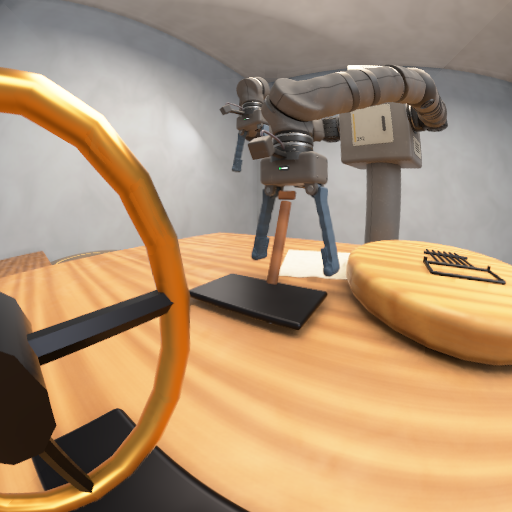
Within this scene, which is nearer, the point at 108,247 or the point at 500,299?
the point at 500,299

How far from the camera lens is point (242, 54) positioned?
1.891 meters

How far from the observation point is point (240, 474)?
0.245ft

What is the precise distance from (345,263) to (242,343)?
0.325 m

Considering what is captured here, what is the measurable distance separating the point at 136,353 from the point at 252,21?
255.7 cm

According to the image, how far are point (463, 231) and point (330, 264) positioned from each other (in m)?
2.610

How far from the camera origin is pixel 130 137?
4.737ft

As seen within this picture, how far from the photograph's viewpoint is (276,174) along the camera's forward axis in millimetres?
320

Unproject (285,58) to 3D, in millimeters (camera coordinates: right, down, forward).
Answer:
(351, -2348, 1961)

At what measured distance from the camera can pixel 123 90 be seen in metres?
1.257

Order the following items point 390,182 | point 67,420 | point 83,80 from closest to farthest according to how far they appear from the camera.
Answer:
point 67,420 → point 390,182 → point 83,80

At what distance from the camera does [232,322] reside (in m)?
0.235

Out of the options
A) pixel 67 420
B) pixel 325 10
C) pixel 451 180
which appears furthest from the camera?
pixel 451 180

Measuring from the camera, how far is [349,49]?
1601 millimetres

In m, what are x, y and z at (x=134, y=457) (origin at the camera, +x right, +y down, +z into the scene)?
(-0.032, 0.054, 0.037)

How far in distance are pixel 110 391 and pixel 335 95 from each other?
0.434 m

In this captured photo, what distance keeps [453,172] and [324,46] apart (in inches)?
76.94

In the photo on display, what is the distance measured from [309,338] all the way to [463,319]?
0.146 m

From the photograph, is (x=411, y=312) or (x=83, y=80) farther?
(x=83, y=80)

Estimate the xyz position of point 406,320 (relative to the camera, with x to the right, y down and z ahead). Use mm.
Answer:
(142, 61, 176)

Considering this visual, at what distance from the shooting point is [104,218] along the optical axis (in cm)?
140.2

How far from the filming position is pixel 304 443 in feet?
0.305

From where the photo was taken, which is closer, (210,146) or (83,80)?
(83,80)
